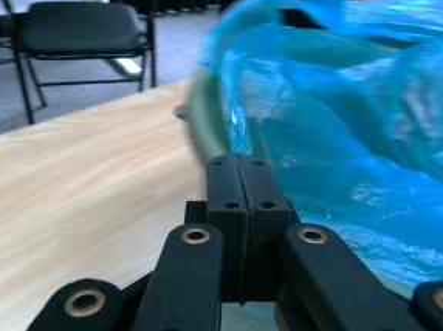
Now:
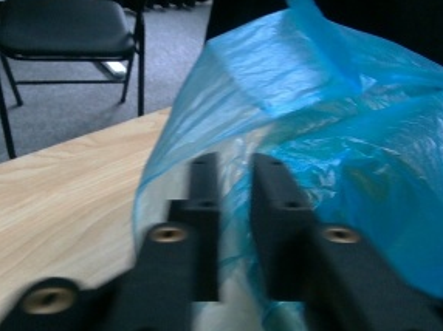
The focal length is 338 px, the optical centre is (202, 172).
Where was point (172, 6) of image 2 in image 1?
[186, 11]
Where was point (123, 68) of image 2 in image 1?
[138, 69]
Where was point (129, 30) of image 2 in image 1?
[140, 29]
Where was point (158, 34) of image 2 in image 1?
[173, 37]
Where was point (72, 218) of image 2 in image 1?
[81, 168]
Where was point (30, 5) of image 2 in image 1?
[50, 11]
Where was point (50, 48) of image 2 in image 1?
[68, 48]
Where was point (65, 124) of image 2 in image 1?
hidden
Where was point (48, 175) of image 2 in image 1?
[63, 136]
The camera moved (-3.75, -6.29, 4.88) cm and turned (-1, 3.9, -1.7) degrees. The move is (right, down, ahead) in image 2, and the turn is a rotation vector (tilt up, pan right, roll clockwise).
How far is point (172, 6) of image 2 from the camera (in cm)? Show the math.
Match in image 1: (186, 11)
Lens distortion: small
Corrected for the turn = (186, 11) rotated by (1, -3.9, 1.7) degrees = (168, 2)
Disparity in x = 168 - 172 = -4 px, too small to triangulate
Depth: about 244.0 cm
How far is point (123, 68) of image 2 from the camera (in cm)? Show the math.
Match in image 1: (138, 69)
Lens distortion: small
Corrected for the turn = (138, 69) rotated by (1, -3.9, 1.7) degrees = (117, 59)
Disparity in y = 59 - 68 = -9 px, too small to triangulate
Depth: about 163.6 cm
